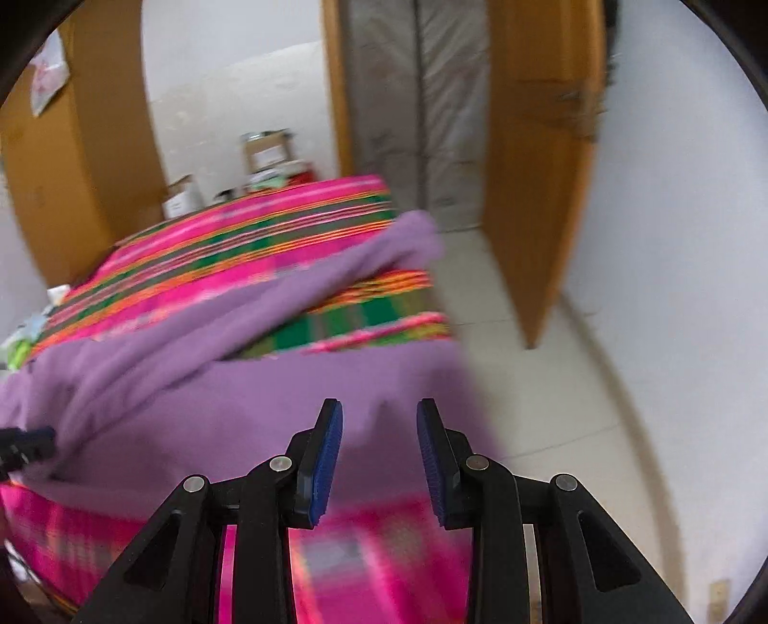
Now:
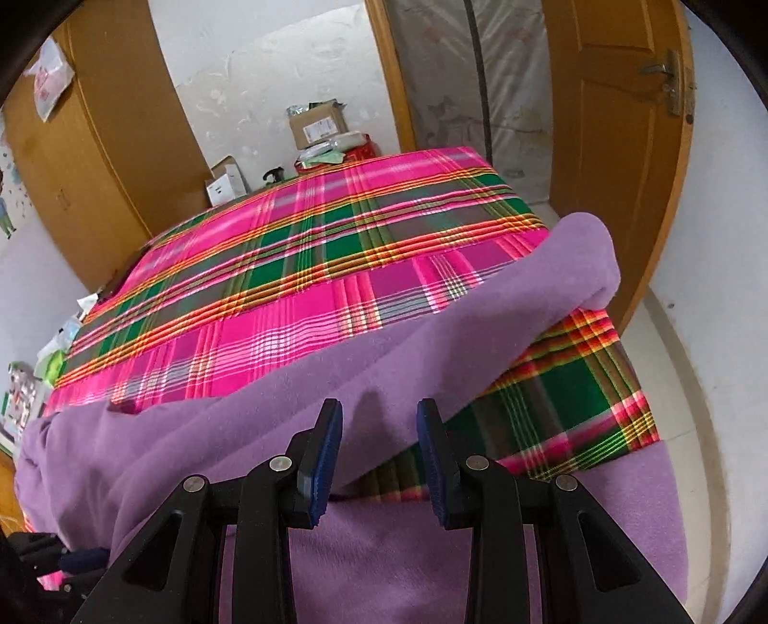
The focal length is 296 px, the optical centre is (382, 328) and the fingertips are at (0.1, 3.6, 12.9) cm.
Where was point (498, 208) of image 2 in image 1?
[372, 217]
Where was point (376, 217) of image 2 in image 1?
[289, 227]
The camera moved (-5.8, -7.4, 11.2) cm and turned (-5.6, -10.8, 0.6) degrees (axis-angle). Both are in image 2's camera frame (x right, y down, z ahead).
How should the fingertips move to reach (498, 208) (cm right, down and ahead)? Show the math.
Match in image 1: (372, 217)
Lens distortion: too large to triangulate
Depth by eye ~ 26.4 cm
Right of the camera ~ 11.6 cm
Down from the camera ~ -12.1 cm
Offset = (right, down, depth) - fingertips = (11.6, -12.1, 26.4) - (0.1, 3.6, 12.9) = (11.5, -15.7, 13.5) cm
If I closed now, would that point be between the fingertips? no
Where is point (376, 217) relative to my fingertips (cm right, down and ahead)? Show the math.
Match in image 1: (289, 227)
Lens distortion: too large to triangulate
Depth by eye ~ 29.3 cm
Right of the camera ~ -0.6 cm
Down from the camera ~ -11.6 cm
Offset = (right, down, depth) - fingertips = (-0.6, -11.6, 29.3) - (0.1, 3.6, 12.9) = (-0.7, -15.2, 16.4) cm
If I closed now, would that point be between the fingertips? no
